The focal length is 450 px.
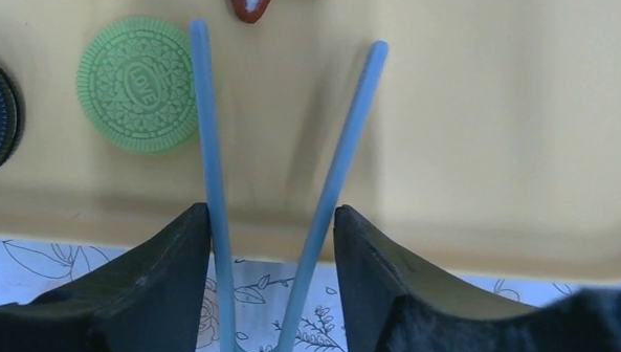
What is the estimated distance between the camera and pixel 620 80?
0.17 metres

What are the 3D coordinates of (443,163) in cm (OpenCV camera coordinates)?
(4.8, -0.5, 16.8)

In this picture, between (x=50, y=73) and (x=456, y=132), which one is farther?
(x=456, y=132)

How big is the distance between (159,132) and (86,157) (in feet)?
0.10

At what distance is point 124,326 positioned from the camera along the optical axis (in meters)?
0.07

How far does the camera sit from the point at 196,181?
0.16m

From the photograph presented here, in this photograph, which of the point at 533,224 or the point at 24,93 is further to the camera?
the point at 533,224

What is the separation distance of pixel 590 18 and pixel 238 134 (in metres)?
0.13

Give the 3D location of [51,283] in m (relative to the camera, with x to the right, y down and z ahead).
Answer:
(-0.095, 0.039, 0.159)

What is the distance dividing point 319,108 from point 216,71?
0.04 meters

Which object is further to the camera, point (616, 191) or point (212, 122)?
point (616, 191)

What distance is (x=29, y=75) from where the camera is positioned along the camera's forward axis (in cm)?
14.5

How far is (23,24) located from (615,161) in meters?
0.22

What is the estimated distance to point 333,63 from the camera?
15.8 cm

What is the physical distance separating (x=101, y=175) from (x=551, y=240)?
0.17 metres

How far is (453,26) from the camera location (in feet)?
0.53

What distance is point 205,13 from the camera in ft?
0.49

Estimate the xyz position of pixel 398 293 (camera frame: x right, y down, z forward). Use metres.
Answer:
(0.015, 0.020, 0.080)

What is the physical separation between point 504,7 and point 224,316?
5.84 inches

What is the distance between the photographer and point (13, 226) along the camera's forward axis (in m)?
0.15

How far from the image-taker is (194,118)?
0.15 m
